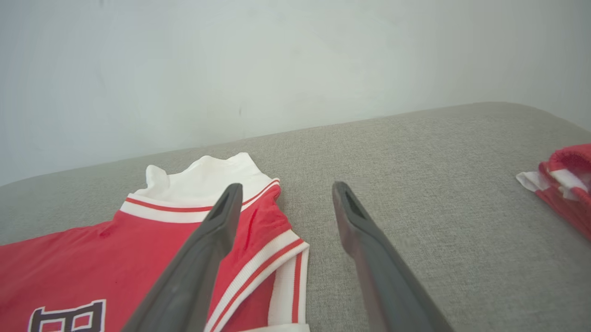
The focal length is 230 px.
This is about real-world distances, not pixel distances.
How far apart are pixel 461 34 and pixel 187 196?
54.5 cm

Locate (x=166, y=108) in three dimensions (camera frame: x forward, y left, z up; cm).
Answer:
(51.1, 29.4, 17.0)

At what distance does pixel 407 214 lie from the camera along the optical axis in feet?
0.578

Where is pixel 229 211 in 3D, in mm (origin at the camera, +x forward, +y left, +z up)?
(92, 27, -11)

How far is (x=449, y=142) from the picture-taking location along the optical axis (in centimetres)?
24.8

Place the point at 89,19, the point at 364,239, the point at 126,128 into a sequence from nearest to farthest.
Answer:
the point at 364,239, the point at 89,19, the point at 126,128

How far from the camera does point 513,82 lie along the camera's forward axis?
456mm

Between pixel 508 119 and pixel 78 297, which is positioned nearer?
pixel 78 297

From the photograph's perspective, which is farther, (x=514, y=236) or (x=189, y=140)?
(x=189, y=140)

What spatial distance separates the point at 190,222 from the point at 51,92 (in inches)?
23.38

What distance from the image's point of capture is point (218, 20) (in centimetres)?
41.4

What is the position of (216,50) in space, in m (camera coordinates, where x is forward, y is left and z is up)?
(0.444, 0.158, 0.262)

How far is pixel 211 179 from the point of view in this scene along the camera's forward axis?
269 millimetres

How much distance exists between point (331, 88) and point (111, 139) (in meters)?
0.545

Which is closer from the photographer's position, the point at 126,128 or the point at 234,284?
the point at 234,284

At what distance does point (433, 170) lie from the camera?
214 millimetres

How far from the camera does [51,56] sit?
1.453 feet

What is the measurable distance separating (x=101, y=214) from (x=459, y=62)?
0.634 m

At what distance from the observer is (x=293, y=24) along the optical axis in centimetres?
41.5

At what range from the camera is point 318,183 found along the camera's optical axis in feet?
0.734

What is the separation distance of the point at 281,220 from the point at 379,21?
0.436 meters

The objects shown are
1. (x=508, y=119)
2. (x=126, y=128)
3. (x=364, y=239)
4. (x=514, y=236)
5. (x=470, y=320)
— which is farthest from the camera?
(x=126, y=128)

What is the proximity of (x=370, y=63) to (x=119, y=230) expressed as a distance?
0.486m
